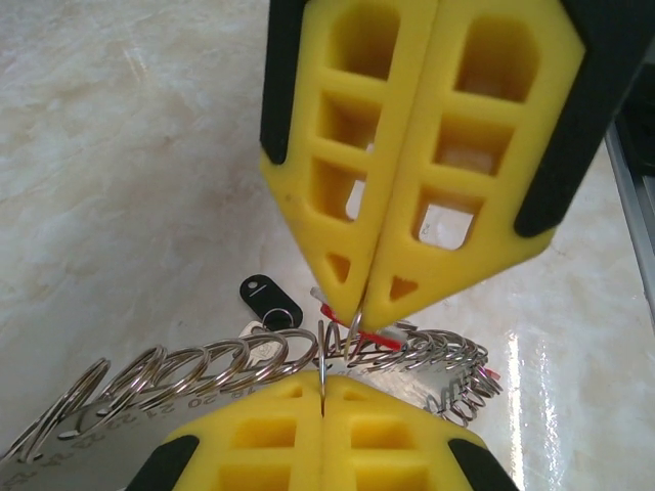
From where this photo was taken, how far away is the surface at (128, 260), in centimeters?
26.9
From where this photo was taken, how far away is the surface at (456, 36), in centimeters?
5.5
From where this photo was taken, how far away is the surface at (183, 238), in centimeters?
27.9
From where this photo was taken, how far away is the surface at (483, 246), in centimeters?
6.3
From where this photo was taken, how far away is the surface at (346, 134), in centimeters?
7.6
